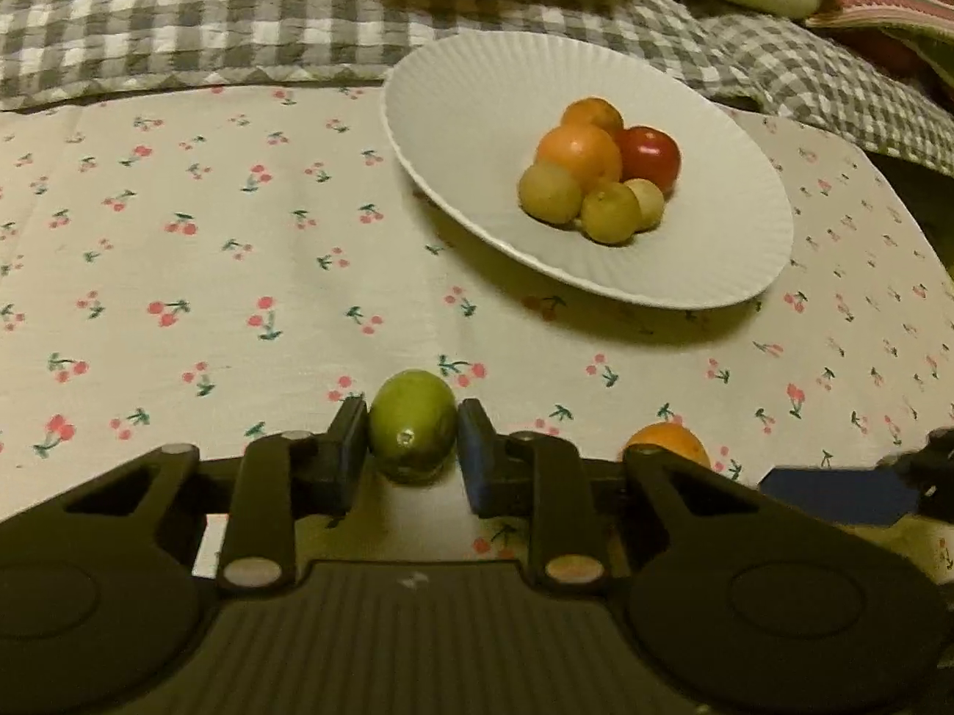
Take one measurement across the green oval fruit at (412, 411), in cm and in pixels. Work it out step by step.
Physical size ≈ 3.2 cm
Edges: (412, 370), (412, 483)
Size in pixels = 483 - 370 = 113 px
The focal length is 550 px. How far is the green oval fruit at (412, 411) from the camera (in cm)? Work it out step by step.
Distance from the camera = focal length · physical size / size in pixels = 550 · 3.2 / 113 = 15.6 cm
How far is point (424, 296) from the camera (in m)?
0.22
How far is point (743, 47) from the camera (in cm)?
42.8
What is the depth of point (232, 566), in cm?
6.1
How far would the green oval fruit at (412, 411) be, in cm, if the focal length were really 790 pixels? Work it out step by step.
Distance from the camera = focal length · physical size / size in pixels = 790 · 3.2 / 113 = 22.4 cm
